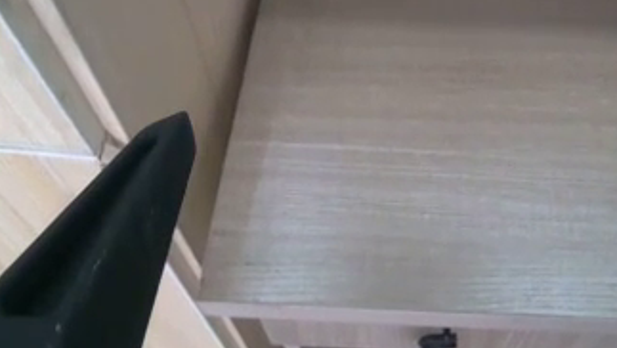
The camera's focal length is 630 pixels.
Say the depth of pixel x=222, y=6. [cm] 53.3 centimetres.
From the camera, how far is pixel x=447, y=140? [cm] 50.0 centimetres.
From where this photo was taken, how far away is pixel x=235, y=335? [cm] 69.7 centimetres.
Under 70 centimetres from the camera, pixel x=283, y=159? Yes.
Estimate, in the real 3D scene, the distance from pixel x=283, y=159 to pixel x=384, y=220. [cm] 9.5 centimetres.
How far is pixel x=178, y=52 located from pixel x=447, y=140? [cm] 21.4 centimetres.
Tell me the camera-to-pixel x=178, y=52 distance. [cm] 45.9 centimetres.
